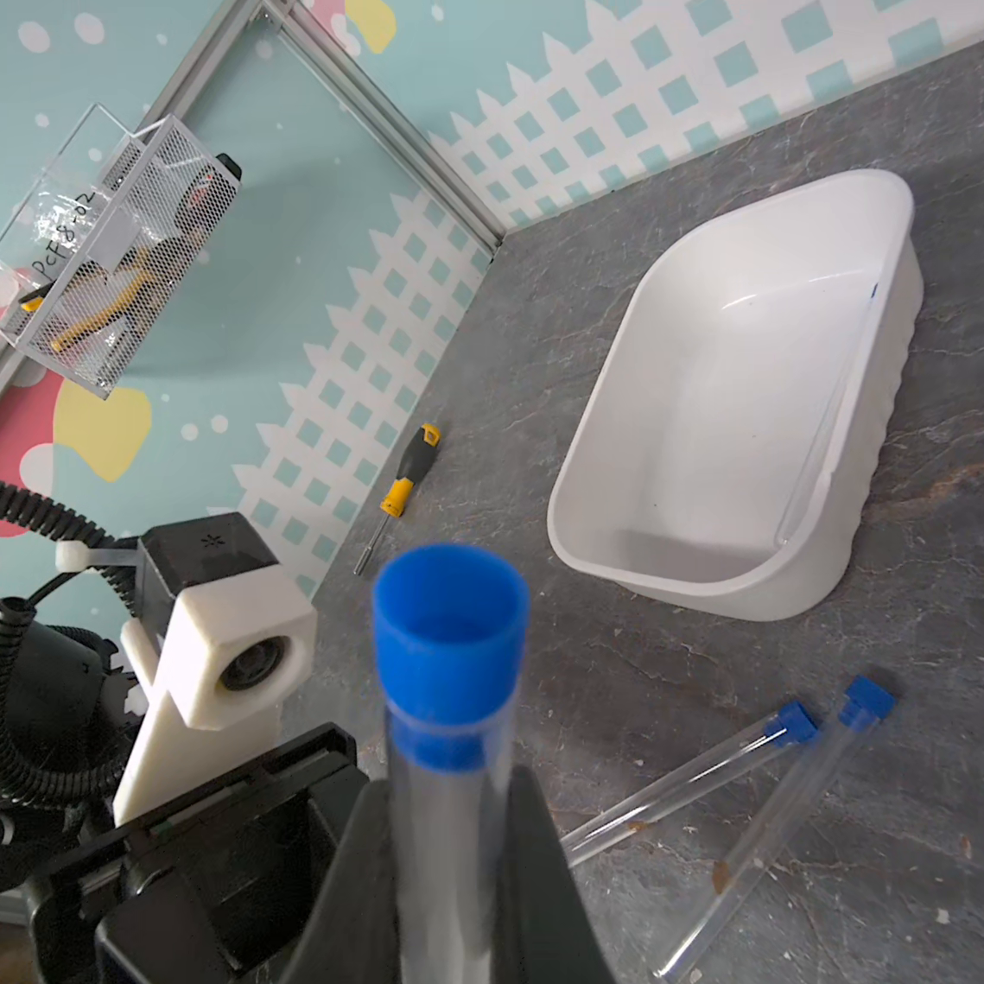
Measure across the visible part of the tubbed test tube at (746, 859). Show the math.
True size ≈ 16.0 cm
Opposite edges: (657, 975), (879, 687)
Apparent size = √((879 - 657)² + (975 - 687)²) = 364 px
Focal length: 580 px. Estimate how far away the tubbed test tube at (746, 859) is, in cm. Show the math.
Distance from the camera = focal length × true size / apparent size = 580 × 16.0 / 364 = 25.5 cm
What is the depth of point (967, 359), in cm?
29.6
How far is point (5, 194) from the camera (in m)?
0.61
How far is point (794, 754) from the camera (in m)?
0.27
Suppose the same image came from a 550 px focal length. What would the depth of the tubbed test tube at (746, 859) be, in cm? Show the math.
Distance from the camera = focal length × true size / apparent size = 550 × 16.0 / 364 = 24.2 cm
